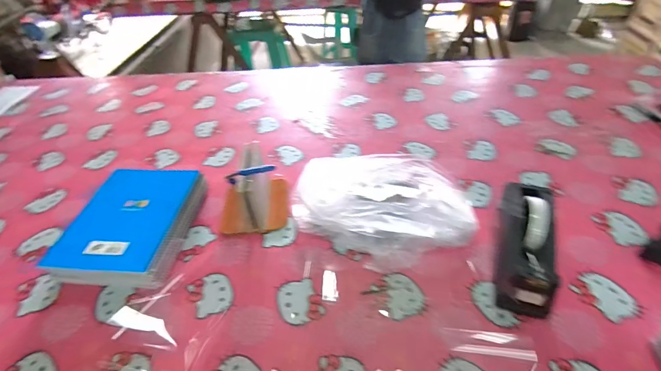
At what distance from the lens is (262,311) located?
562mm

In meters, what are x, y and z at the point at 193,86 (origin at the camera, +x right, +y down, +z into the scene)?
(-0.476, -0.345, 1.197)

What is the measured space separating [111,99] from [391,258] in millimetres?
1050

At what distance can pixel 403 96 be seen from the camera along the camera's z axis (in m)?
1.030

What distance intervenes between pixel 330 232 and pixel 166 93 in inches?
32.84

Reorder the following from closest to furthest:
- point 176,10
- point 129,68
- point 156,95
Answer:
point 156,95 < point 176,10 < point 129,68

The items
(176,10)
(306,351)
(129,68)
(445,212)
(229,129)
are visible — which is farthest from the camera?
(129,68)

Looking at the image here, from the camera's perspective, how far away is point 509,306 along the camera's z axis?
1.767ft

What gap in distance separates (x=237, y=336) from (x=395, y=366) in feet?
0.796

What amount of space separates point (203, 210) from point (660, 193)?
943 mm

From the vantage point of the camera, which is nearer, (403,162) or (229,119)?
(403,162)

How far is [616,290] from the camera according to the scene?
21.49 inches

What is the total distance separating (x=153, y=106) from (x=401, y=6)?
48.33 inches

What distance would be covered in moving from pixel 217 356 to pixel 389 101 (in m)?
0.790

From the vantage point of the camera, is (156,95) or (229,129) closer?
(229,129)

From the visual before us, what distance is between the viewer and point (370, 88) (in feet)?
3.507

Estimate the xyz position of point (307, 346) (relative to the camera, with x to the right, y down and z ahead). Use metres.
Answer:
(-0.034, 0.244, 0.520)

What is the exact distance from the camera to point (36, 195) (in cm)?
81.5

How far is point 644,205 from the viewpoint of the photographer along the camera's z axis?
67.3 centimetres

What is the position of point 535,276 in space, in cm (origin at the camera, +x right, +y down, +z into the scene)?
(28.7, 12.7, 48.1)

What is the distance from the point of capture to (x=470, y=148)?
2.696 feet

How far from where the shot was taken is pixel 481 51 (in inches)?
89.69
